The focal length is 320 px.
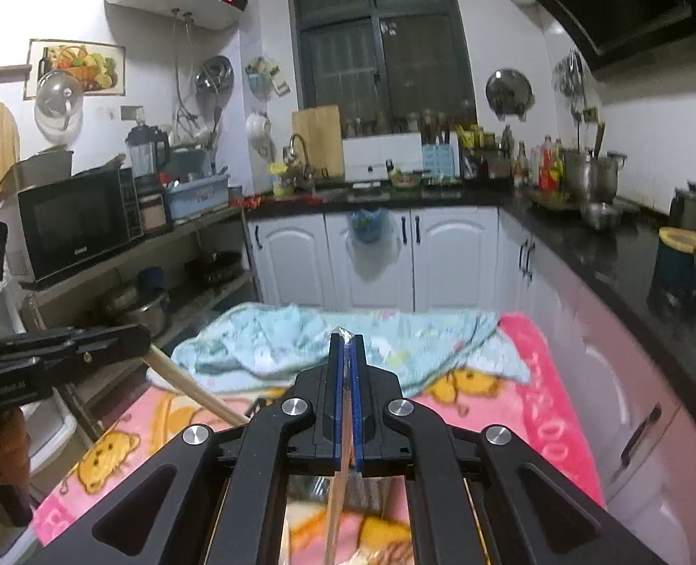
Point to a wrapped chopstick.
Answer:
(336, 520)

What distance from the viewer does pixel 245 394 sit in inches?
21.35

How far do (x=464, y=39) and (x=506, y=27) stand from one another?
30.3 centimetres

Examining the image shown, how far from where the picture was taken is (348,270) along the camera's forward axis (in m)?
1.57

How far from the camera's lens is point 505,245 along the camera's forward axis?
48.19 inches

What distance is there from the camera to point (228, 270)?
1.50 meters

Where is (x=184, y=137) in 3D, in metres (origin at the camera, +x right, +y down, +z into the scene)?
(-0.847, -0.739, 1.345)

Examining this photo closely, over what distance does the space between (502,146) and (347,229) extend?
104.3 centimetres

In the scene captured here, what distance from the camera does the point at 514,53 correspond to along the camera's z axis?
1327 mm

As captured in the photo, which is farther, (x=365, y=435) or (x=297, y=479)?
(x=297, y=479)

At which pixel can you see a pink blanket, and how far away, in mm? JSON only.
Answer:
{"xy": [528, 392], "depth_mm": 448}

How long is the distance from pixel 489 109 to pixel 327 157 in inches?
41.85

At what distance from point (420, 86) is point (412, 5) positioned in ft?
2.10

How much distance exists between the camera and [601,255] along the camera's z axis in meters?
0.51

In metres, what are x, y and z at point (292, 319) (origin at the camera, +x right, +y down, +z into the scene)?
(-0.124, 0.082, 0.694)

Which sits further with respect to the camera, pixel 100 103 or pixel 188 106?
pixel 188 106

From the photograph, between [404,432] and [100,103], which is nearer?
[404,432]

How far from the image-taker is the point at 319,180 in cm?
192.3

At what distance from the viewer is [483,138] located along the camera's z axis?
61.07 inches
